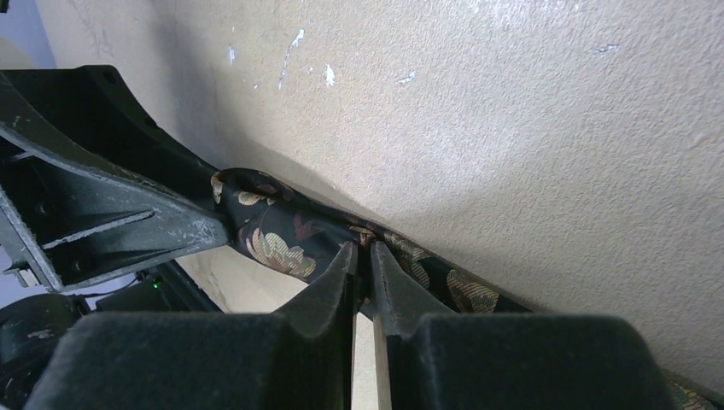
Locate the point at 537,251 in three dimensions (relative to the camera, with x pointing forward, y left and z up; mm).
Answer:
(109, -50, -12)

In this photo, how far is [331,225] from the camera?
154mm

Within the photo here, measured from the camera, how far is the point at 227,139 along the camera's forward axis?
0.21 meters

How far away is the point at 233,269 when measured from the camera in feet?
0.91

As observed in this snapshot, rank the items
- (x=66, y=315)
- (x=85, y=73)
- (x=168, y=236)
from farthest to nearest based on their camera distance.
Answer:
(x=66, y=315) → (x=85, y=73) → (x=168, y=236)

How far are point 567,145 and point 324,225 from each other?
95mm

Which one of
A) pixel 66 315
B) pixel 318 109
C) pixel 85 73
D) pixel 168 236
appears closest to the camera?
pixel 318 109

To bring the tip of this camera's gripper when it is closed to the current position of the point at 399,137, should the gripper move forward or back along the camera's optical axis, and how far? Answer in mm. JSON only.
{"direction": "back", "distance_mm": 21}

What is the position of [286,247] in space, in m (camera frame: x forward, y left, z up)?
(0.161, 0.036, -0.016)

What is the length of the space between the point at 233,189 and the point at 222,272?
0.14 m

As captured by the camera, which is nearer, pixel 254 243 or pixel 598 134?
pixel 598 134

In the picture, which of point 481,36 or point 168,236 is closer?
point 481,36

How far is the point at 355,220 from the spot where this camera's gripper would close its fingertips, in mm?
13

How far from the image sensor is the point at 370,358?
192 mm

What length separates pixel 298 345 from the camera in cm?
4.2

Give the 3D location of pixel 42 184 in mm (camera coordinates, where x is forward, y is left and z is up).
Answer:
(165, 148, 12)

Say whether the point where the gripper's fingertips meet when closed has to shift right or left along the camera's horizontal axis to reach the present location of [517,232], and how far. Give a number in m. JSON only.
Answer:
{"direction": "right", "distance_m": 0.046}

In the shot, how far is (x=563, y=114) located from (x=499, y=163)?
2.1cm

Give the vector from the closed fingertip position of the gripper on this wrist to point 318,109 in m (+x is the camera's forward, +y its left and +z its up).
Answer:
(0.002, 0.019, 0.057)

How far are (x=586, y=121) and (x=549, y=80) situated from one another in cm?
1.4

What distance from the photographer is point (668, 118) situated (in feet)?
0.26

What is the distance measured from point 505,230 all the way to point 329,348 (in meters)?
0.08

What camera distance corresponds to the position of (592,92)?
8.6 cm

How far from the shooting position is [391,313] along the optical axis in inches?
3.05

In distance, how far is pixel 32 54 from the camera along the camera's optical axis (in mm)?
433

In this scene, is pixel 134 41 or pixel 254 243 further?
pixel 134 41

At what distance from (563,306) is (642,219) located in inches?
1.36
